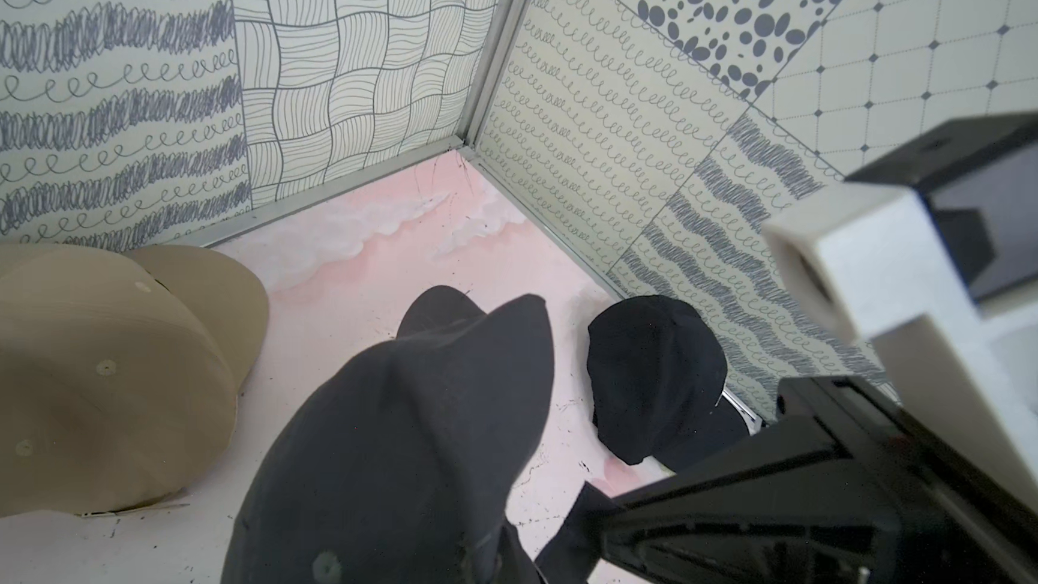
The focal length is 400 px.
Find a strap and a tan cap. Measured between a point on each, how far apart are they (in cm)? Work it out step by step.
Strap: at (574, 533), depth ≈ 14.4 cm
Tan cap: at (72, 379), depth ≈ 23.3 cm
Gap across the image ≈ 27.3 cm
Depth gap = 23.3 - 14.4 = 8.9 cm
Total distance = √(gap across the image² + depth gap²) = √(27.3² + 8.9²) = 28.7 cm
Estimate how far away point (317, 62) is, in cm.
41.2
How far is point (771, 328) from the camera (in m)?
0.58
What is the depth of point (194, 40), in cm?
31.8
